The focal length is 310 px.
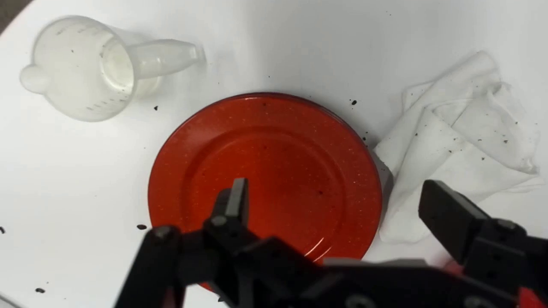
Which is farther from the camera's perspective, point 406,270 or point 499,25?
point 499,25

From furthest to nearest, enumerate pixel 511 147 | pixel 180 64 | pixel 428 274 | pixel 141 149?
pixel 141 149 → pixel 511 147 → pixel 180 64 → pixel 428 274

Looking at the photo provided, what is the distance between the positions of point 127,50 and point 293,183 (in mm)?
211

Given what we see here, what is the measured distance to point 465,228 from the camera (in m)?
0.127

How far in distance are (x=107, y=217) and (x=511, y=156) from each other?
45.1 centimetres

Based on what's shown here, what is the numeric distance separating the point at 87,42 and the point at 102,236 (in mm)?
237

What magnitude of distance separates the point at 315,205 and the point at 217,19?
0.228 metres

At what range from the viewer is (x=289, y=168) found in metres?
0.352

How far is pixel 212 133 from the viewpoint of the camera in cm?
32.6

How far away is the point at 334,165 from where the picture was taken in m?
0.342

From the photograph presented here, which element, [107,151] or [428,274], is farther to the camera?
[107,151]

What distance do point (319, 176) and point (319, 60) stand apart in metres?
0.125

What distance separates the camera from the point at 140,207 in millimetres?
384

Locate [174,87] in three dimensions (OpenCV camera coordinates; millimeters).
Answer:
(-107, -72, 337)

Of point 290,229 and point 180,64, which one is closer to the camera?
point 180,64

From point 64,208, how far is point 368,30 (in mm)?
407

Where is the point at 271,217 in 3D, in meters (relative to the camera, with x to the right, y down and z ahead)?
(-0.003, 0.075, 0.373)

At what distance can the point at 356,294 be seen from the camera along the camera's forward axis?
74mm

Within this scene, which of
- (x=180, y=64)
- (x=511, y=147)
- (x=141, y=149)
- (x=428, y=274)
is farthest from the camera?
(x=141, y=149)

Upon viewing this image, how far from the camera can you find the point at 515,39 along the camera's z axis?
0.316m

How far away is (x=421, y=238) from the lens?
381 mm

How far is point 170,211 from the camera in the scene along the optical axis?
35.8 cm

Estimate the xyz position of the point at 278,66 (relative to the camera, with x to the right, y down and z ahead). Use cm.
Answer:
(0.5, -9.2, 32.9)
